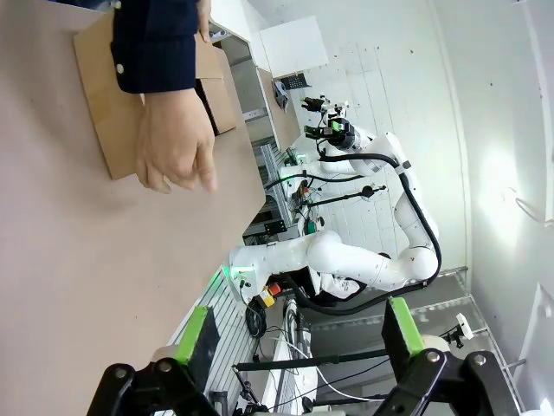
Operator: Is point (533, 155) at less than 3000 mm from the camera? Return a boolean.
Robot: true
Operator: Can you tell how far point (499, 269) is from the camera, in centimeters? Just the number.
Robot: 283.8
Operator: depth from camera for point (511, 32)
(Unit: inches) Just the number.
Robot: 67.4
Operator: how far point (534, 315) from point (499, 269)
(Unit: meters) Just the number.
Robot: 0.772
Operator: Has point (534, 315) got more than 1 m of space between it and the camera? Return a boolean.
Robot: true
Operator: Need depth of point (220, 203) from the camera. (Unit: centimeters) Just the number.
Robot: 80.8
